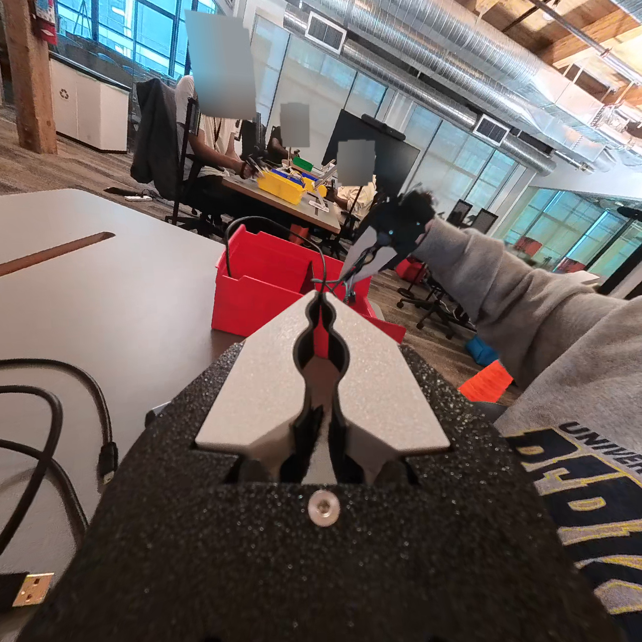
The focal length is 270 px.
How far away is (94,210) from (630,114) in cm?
618.1

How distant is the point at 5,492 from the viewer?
177 mm

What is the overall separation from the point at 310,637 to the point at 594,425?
0.39m

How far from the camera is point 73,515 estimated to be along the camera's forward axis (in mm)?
181

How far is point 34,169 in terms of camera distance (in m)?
2.23

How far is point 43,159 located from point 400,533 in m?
3.87

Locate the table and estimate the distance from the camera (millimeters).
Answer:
(104, 278), 390 millimeters

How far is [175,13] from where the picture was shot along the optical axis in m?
4.09

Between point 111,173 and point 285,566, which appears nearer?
point 285,566

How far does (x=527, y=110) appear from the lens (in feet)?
14.26

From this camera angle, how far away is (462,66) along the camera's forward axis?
13.404 feet

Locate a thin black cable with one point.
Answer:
(227, 252)

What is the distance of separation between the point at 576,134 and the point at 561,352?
252.53 inches

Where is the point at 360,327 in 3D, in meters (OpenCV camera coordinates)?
(0.016, 0.003, 0.105)

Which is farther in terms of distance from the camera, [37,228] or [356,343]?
[37,228]

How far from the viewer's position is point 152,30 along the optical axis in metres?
4.06

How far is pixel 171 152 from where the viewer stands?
5.530ft

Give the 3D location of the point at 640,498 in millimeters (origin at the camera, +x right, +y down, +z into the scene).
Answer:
(263, 146, 222)
